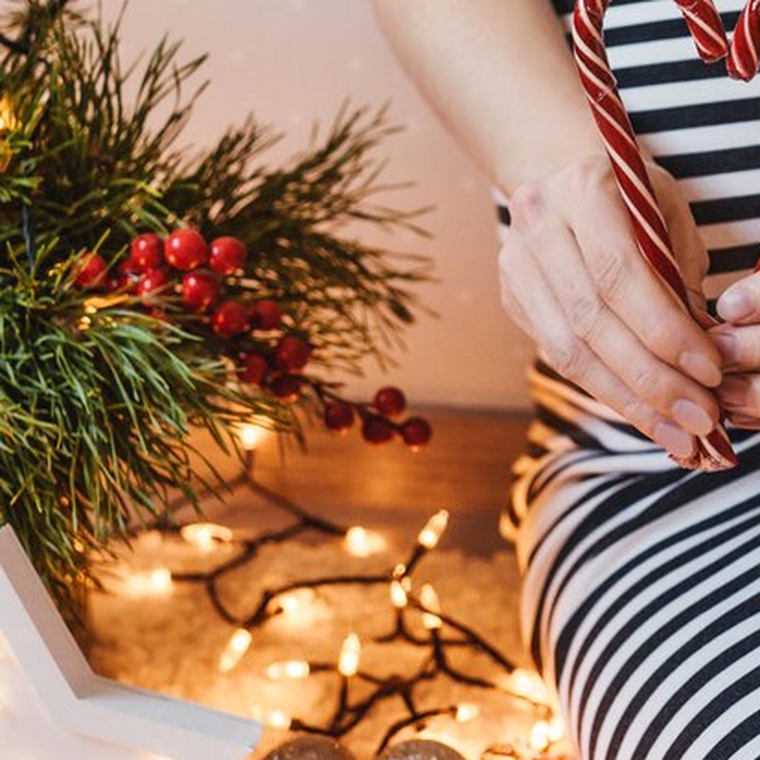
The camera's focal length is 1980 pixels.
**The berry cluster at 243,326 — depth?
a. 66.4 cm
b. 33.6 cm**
a.

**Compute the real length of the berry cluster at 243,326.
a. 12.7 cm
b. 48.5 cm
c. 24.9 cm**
a.

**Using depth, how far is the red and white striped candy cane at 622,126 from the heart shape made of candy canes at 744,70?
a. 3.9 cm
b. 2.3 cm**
a.

